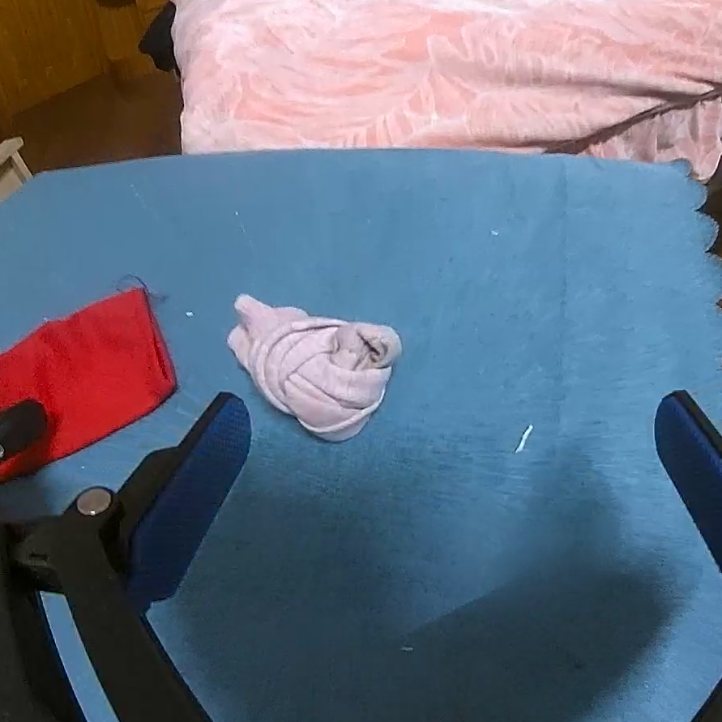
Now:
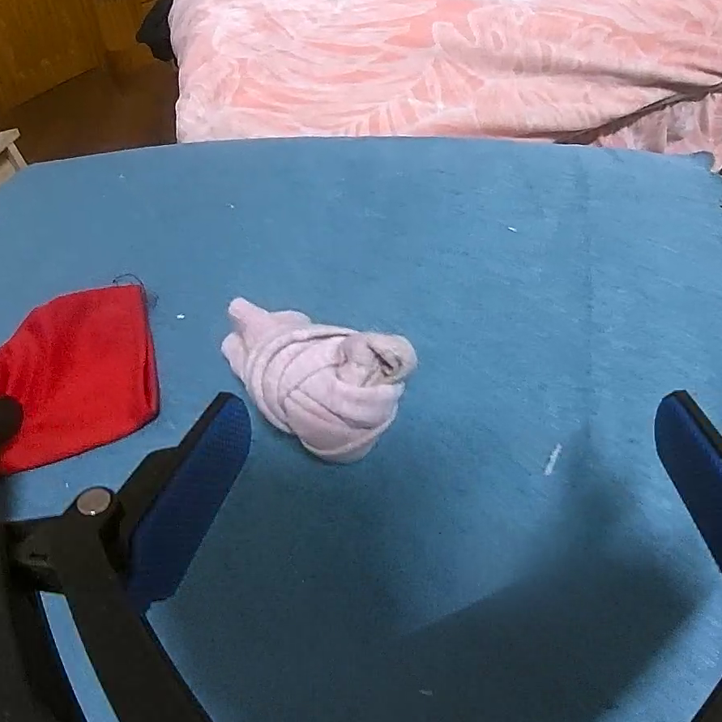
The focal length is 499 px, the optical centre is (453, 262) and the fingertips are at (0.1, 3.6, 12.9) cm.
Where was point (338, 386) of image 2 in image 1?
[332, 369]
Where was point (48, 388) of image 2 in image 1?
[57, 385]
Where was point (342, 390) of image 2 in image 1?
[335, 373]
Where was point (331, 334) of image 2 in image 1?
[325, 325]
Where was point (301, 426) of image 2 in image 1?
[298, 406]
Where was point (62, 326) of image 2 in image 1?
[71, 328]
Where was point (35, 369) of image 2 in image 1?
[44, 369]
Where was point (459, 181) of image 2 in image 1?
[450, 189]
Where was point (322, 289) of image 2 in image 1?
[323, 291]
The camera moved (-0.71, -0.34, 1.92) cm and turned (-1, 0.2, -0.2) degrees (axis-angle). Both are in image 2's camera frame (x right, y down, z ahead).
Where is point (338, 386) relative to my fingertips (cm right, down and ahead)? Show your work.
In image 1: (332, 369)
Lens distortion: small
Corrected for the turn = (332, 369) rotated by (1, -0.2, 0.2) degrees = (330, 360)
Disparity in y = 360 − 386 = -26 px
Pixels from centre = 360 − 262 = 98 px
Depth = (focal length × move down − pixels from centre × move ahead) ÷ disparity = (499 × (-0.34) − 98 × 1.92) ÷ (-26) = (-169.66 − 188.16) ÷ (-26) = -357.82 ÷ (-26) = 13.8 cm
Right of the camera ≈ -3.3 cm
Down from the camera ≈ 3.6 cm
From the fingertips = (right, down, depth) − fingertips = (-3.3, 3.6, 13.8) − (0.1, 3.6, 12.9) = (-3.4, 0.0, 0.9) cm
Would closing now pinch that exact spot? maybe
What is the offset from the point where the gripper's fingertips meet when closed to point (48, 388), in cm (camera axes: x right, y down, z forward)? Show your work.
In image 1: (57, 385)
Lens distortion: too large to triangulate
Depth by eye ≈ 15.9 cm
Right of the camera ≈ -17.8 cm
Down from the camera ≈ 5.6 cm
From the fingertips = (right, down, depth) − fingertips = (-17.8, 5.6, 15.9) − (0.1, 3.6, 12.9) = (-17.9, 2.0, 3.0) cm
Would closing now pinch that exact spot? no
